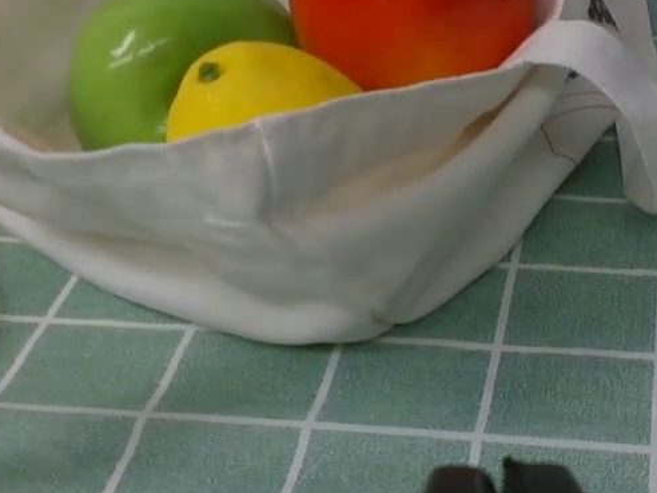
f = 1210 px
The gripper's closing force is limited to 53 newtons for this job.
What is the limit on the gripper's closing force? 53 newtons
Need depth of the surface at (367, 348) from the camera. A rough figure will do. 34 cm.
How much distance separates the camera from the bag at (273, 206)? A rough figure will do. 29 cm.
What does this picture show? A pale cloth bag holding a green fruit, a yellow fruit and a red-orange fruit lies on a green surface with a grid of white lines.
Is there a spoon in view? No, there is no spoon in view.
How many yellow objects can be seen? There is one yellow object.
